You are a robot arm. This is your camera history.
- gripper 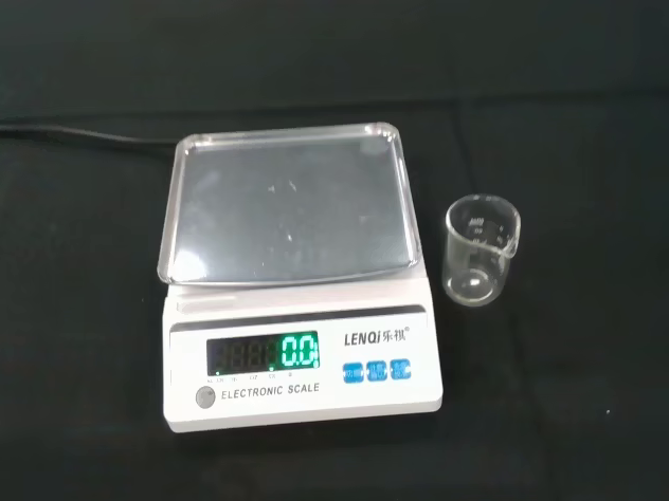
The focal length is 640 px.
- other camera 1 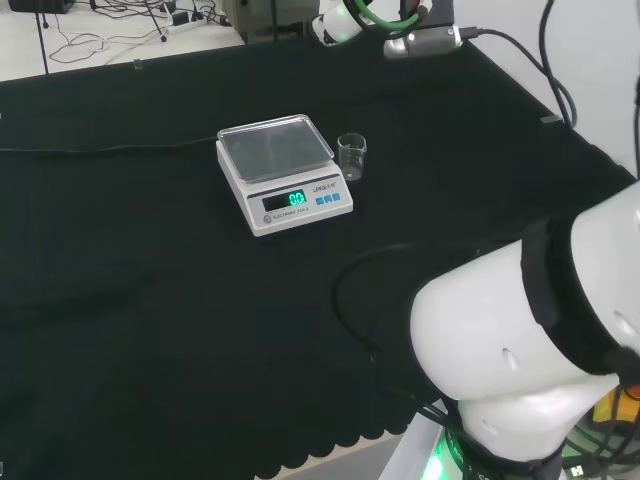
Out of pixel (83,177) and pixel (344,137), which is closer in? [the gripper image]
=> pixel (344,137)
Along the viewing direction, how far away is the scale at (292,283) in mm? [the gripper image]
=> The camera is 450 mm from the scale at (292,283).
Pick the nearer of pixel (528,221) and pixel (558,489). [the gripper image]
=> I'd say pixel (558,489).
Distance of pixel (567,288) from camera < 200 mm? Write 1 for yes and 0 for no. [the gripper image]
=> 0
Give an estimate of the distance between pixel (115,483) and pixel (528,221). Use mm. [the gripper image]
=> 383 mm or so.
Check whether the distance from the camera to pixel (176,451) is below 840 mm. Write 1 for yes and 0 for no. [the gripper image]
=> 1
